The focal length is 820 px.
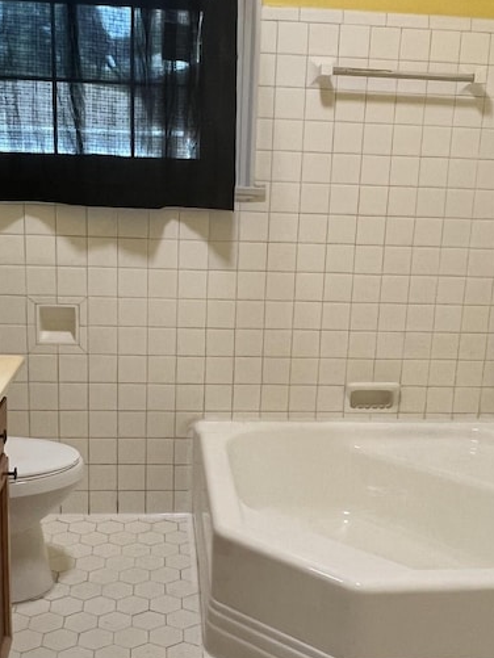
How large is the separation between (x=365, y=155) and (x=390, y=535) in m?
1.32

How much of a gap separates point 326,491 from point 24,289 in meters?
1.28

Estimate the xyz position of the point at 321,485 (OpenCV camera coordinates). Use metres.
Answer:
(0.26, 0.56, 2.88)

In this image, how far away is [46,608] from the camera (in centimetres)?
242

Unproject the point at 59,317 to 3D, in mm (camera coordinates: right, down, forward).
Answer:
(-666, -41, 2915)

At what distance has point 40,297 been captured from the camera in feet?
9.40

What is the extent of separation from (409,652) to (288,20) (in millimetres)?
2012

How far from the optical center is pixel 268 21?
2772mm

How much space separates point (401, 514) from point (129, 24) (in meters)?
1.86

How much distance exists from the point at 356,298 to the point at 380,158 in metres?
0.50

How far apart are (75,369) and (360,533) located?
3.81 feet

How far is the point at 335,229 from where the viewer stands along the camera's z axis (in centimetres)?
293

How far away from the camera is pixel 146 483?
3.04 meters

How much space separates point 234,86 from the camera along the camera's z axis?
2716 millimetres

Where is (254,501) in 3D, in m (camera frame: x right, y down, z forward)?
(0.02, 0.59, 2.77)

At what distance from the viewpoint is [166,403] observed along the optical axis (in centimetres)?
299

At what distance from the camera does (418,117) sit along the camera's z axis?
289 cm

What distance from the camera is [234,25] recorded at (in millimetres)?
2674
